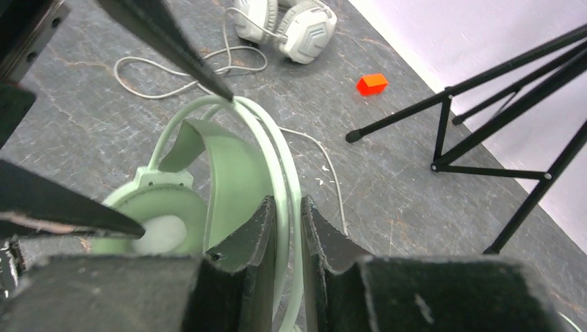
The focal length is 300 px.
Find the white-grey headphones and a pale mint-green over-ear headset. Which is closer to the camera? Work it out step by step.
White-grey headphones: at (302, 34), depth ≈ 46.0 cm
Pale mint-green over-ear headset: at (158, 197), depth ≈ 25.0 cm
Compare the depths: 25.0 < 46.0
Answer: pale mint-green over-ear headset
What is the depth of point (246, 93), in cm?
47.0
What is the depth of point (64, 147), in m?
0.34
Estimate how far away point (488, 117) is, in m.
0.59
